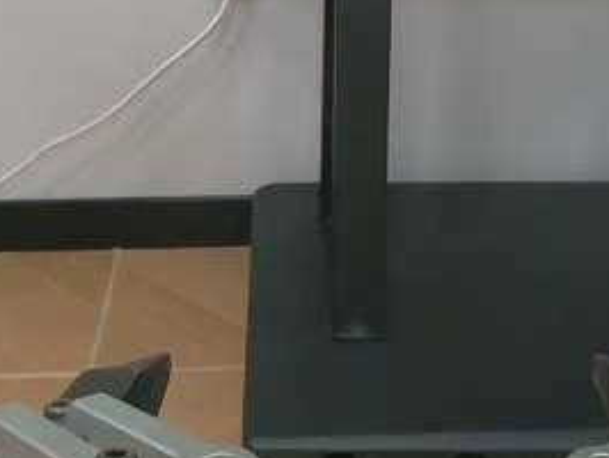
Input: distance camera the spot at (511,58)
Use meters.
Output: Approximately 0.960m
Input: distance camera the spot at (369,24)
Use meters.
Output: Approximately 0.641m
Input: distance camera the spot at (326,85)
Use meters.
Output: Approximately 0.828m
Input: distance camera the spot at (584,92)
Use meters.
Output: Approximately 0.984m
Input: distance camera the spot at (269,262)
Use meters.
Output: Approximately 0.817m
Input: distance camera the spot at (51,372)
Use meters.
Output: Approximately 0.819m
